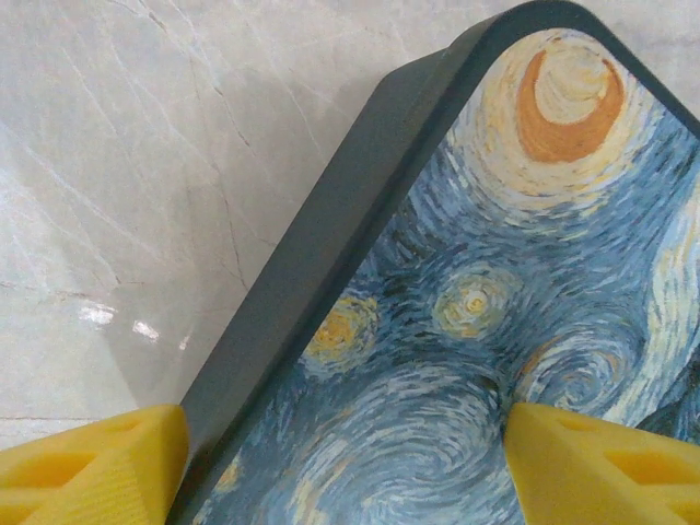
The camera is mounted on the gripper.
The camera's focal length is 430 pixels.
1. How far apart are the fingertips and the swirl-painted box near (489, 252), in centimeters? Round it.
around 5 cm
